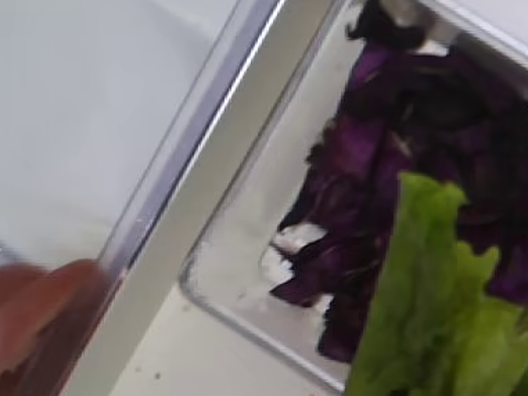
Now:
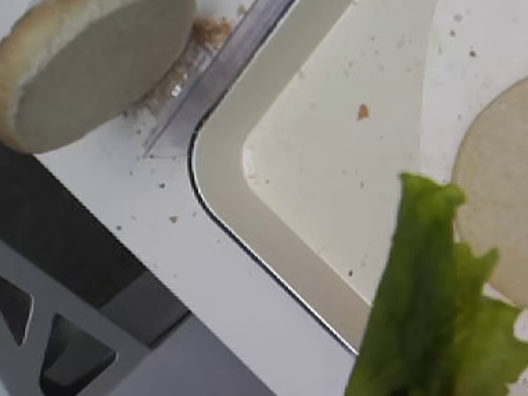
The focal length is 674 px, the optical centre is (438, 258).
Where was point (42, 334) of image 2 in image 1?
out of view
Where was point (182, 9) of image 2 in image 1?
out of view
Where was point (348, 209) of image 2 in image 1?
out of view
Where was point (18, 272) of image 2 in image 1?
out of view
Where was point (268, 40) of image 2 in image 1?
out of view
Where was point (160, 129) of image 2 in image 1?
out of view
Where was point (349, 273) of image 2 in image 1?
out of view
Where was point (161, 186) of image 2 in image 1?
out of view
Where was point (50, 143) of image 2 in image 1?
out of view
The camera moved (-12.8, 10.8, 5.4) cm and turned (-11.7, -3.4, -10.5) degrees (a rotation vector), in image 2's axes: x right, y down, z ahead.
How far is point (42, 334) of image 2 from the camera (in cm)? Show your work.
Match in image 1: out of view, so can't triangulate
Depth ≈ 43.6 cm
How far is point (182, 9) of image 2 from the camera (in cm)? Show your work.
Match in image 1: out of view, so can't triangulate
Depth ≈ 25.5 cm
